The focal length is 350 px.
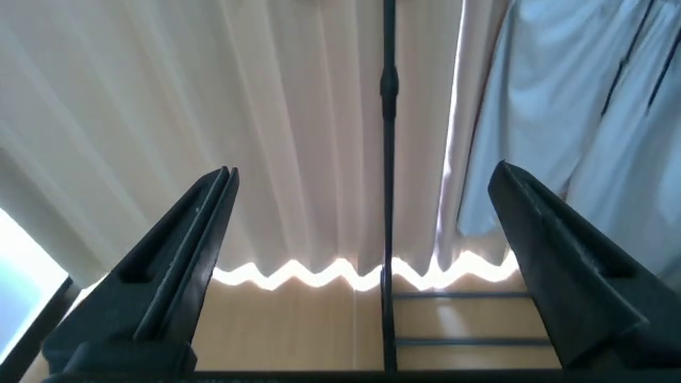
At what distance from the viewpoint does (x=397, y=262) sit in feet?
4.305

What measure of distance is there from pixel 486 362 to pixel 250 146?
3.094ft

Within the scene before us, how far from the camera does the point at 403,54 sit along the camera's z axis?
0.819m

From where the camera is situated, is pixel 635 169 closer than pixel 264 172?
Yes

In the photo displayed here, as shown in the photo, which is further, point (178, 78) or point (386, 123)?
point (178, 78)

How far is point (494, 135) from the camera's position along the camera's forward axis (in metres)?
0.874

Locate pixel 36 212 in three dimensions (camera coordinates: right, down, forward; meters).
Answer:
(-1.003, 0.065, 1.164)

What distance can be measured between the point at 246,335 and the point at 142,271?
1232 millimetres

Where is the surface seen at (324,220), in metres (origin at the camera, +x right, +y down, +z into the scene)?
(-0.045, 0.093, 1.170)

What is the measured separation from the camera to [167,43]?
0.779m

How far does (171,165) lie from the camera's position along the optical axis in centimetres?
102.6

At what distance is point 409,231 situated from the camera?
117.6cm

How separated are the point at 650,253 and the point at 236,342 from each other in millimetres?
1163

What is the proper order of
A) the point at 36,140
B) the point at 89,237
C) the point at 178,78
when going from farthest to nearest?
the point at 89,237 > the point at 36,140 > the point at 178,78

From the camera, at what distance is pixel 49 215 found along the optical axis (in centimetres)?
119.7

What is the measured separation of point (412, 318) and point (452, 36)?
0.877 meters

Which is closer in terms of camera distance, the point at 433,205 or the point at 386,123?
the point at 386,123

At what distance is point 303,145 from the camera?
0.950 meters

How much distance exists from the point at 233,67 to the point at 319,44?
0.217m

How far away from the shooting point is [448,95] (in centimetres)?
82.7

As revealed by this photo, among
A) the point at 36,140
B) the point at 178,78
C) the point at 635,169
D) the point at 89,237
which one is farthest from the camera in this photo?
the point at 89,237

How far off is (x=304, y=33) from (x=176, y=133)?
450 mm

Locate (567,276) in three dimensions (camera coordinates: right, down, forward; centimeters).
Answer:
(7.8, 2.8, 11.8)
